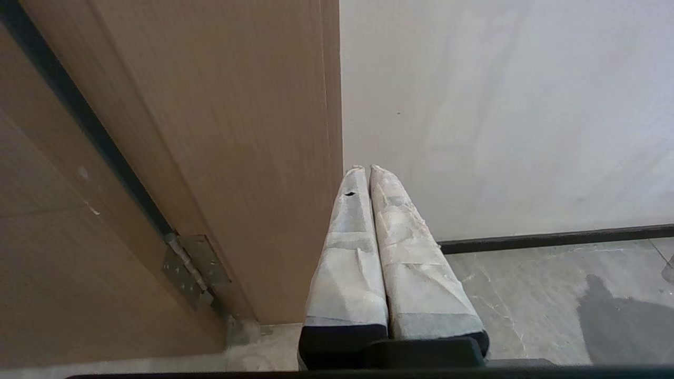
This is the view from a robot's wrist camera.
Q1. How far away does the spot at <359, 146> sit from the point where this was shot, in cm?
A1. 60.3

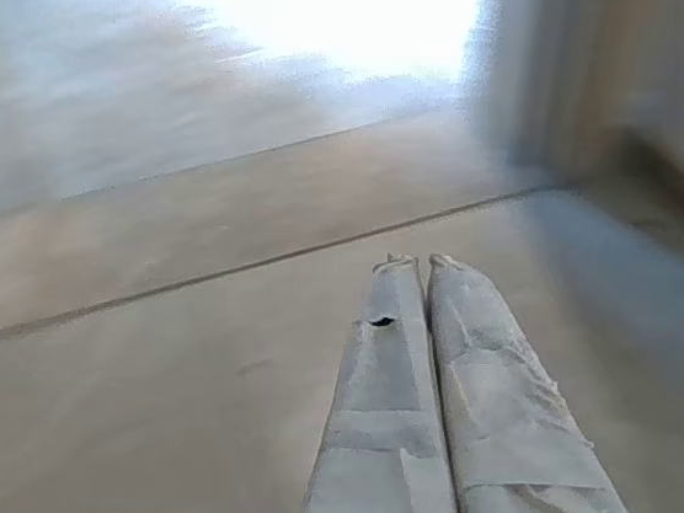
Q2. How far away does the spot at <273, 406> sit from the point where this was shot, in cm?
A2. 94.2

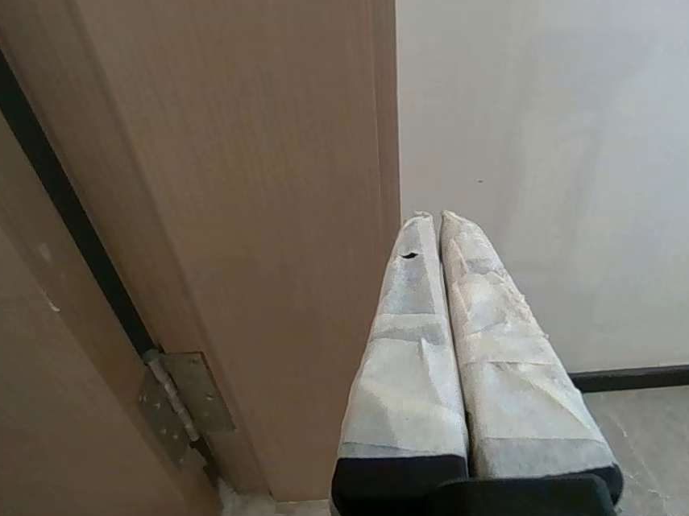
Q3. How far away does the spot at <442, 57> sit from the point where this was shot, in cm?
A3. 49.6

